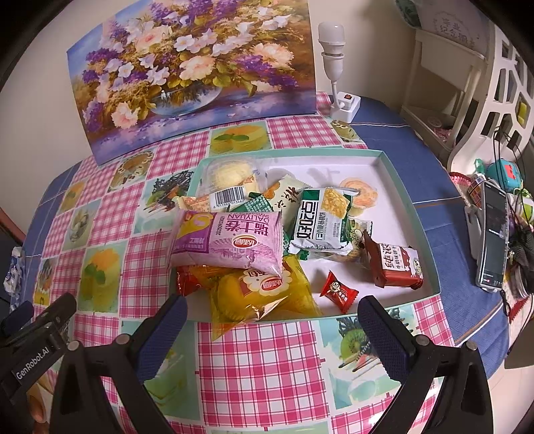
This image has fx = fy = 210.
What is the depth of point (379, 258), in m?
0.180
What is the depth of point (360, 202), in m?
0.218
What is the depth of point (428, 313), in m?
0.182
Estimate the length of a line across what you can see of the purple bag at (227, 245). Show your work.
True span ≈ 4.6 cm
Opposite edges: (225, 267), (231, 212)
Apparent span = √((231 − 225)² + (267 − 212)²) = 55 px
